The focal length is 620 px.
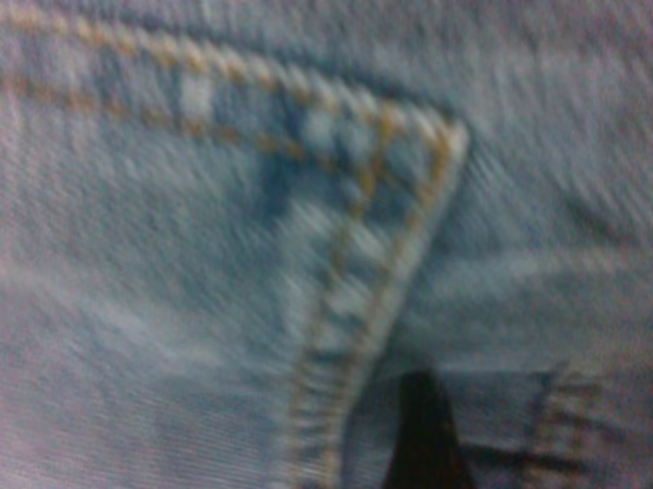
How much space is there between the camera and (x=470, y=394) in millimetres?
119

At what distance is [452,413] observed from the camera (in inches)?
4.16

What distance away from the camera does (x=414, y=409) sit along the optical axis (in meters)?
0.110

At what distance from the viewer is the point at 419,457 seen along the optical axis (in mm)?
92

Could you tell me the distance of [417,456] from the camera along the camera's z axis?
0.093 meters

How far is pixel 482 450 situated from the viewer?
12.2cm

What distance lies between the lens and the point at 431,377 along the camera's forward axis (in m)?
0.120

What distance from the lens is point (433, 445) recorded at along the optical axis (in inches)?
3.74
